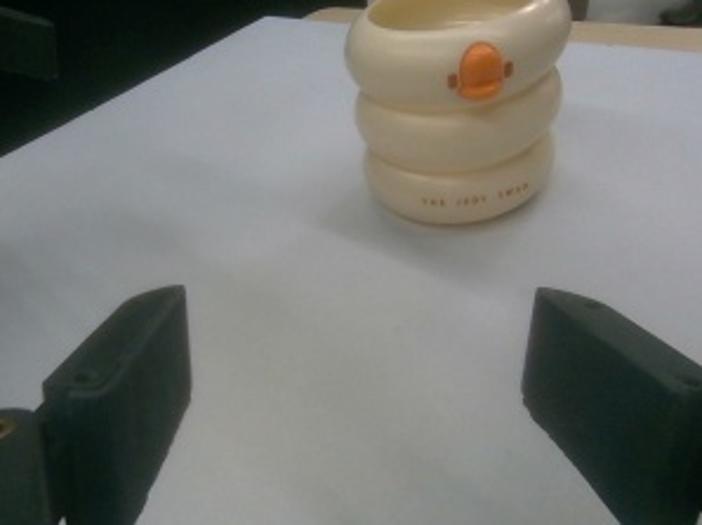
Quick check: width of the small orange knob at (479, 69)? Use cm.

approx. 2.2 cm

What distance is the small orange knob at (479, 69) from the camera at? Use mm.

approx. 208 mm

